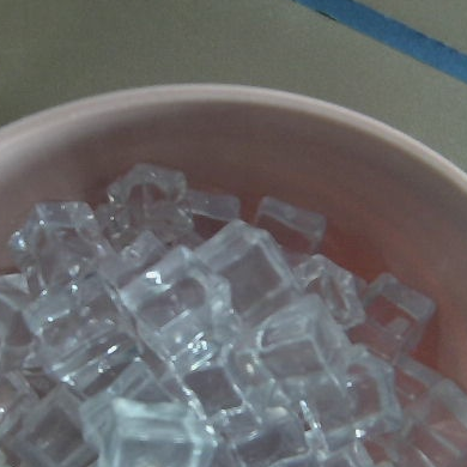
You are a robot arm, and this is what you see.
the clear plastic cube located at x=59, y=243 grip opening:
1.0 inches.
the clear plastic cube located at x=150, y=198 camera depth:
6.4 inches.
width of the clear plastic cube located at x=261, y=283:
0.6 inches.
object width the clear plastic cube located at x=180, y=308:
1.0 inches.
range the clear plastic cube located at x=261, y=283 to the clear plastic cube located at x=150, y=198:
1.6 inches.
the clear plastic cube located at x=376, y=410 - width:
0.5 inches.
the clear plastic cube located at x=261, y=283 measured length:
1.1 inches.
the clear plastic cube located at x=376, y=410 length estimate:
1.0 inches.
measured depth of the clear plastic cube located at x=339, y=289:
6.5 inches.
